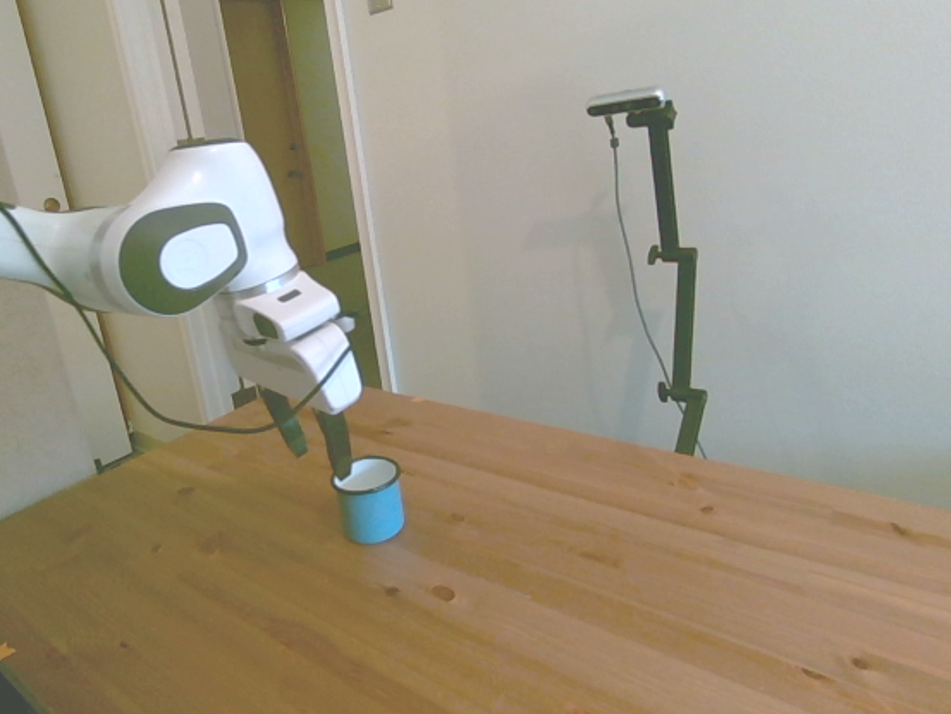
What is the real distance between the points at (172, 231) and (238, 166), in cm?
9.4
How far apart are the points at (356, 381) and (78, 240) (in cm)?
26.8
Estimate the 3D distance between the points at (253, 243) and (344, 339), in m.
0.118
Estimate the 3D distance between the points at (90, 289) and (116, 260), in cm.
6.6
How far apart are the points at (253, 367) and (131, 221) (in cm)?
22.8
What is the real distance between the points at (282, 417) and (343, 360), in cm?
16.1
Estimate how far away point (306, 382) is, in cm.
63.1
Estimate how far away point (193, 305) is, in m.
0.561
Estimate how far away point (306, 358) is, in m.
0.596
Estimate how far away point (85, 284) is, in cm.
57.3
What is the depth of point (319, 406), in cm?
65.1
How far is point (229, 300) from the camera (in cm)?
62.2
